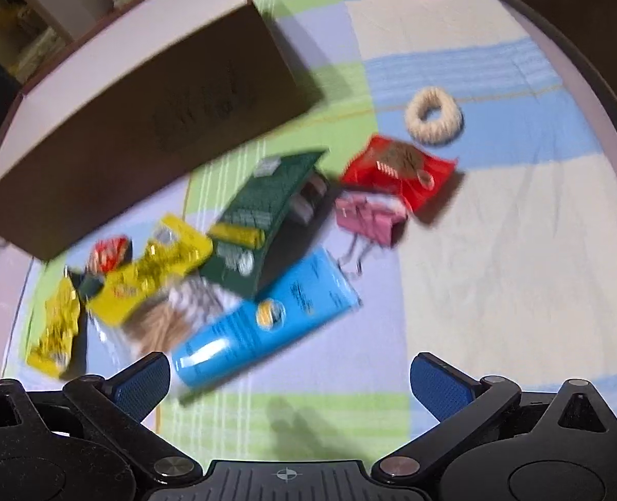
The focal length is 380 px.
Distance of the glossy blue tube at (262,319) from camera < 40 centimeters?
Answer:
Yes
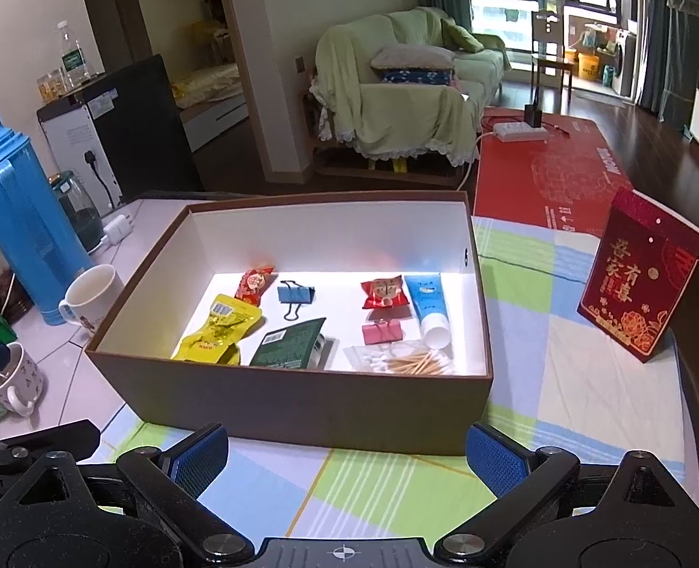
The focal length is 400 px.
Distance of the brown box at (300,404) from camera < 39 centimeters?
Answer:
Yes
